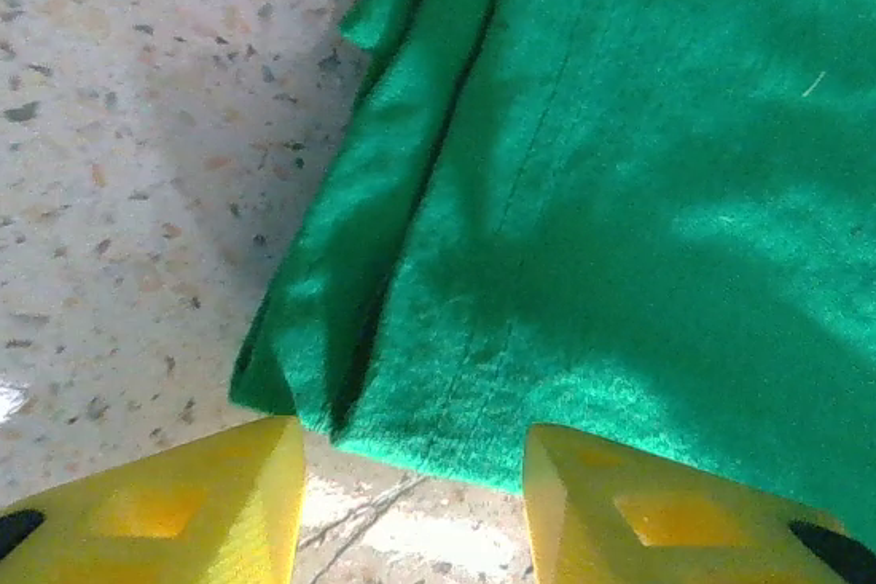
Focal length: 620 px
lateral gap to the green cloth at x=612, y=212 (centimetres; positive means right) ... 3.1
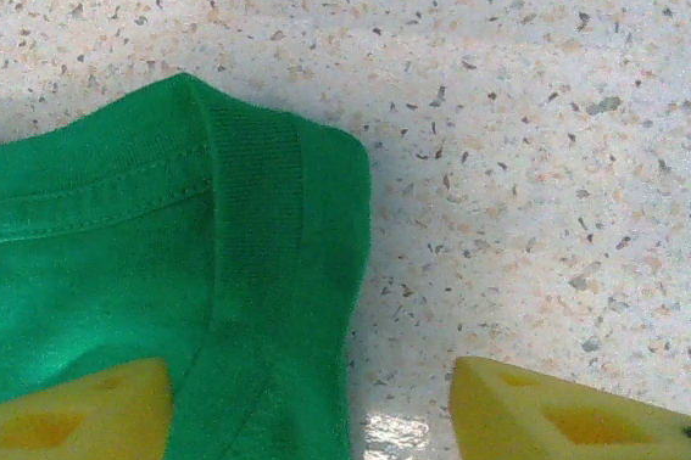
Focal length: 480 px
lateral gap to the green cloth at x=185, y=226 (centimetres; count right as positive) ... -3.3
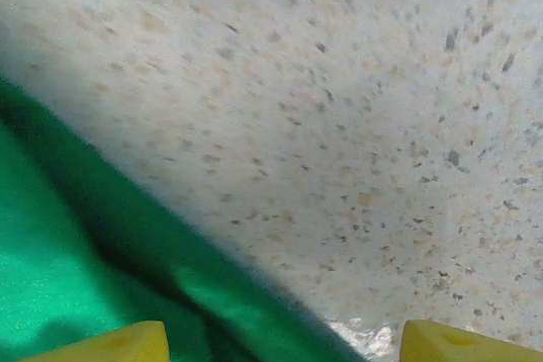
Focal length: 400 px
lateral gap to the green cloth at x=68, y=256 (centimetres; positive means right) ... -5.8
